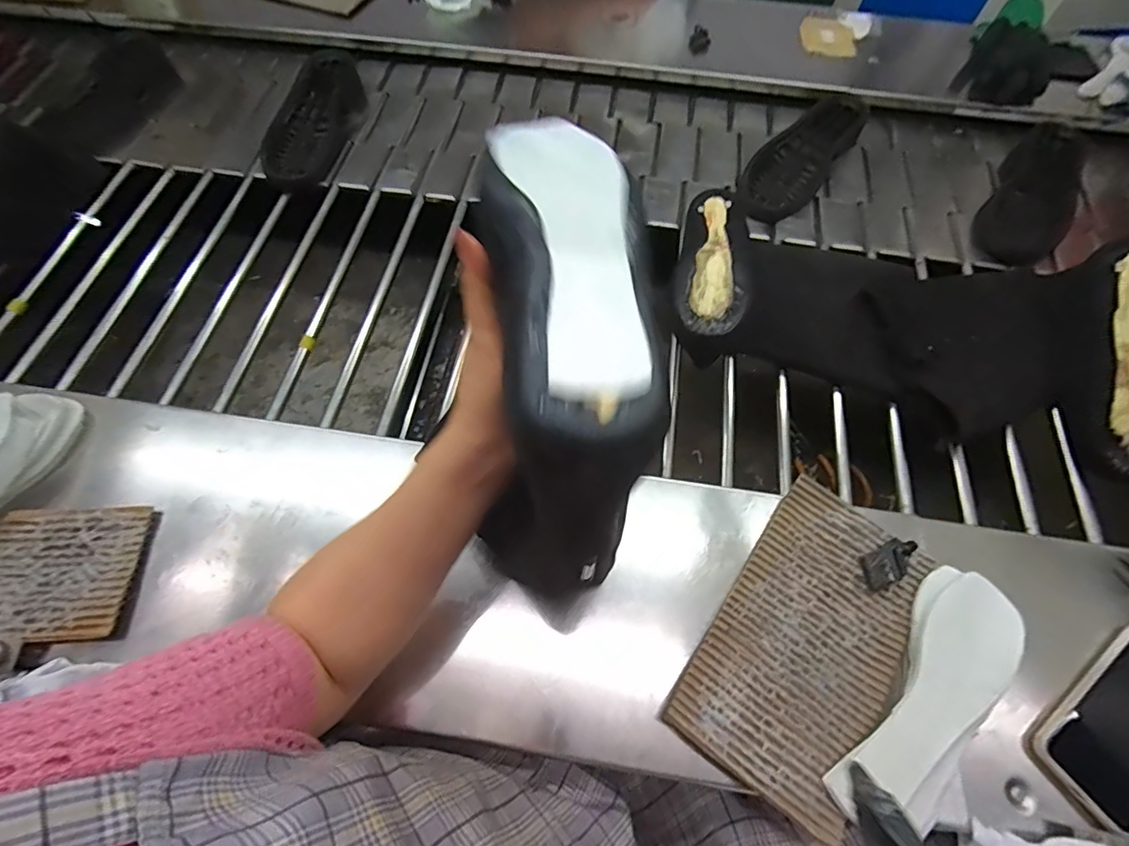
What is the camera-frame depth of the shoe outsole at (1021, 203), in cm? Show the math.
Edge pixels: (1067, 127), (999, 264)
Actual size parallel to the image plane: about 21.9 cm
Apparent size = sqrt((1067 - 999)^2 + (264 - 127)^2) = 153 px
Focal length: about 520 px
Distance from the camera = focal length * actual size / apparent size = 520 * 21.9 / 153 = 74.4 cm
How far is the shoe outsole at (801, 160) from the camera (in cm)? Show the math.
Edge pixels: (745, 214), (859, 99)
Actual size parallel to the image plane: about 24.3 cm
Apparent size = sqrt((859 - 745)^2 + (214 - 99)^2) = 162 px
Distance from the camera = focal length * actual size / apparent size = 520 * 24.3 / 162 = 78.0 cm
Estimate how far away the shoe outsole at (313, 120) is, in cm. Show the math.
Edge pixels: (353, 57), (280, 190)
Actual size parallel to the image plane: about 23.8 cm
Apparent size = sqrt((353 - 280)^2 + (190 - 57)^2) = 152 px
Distance from the camera = focal length * actual size / apparent size = 520 * 23.8 / 152 = 81.4 cm
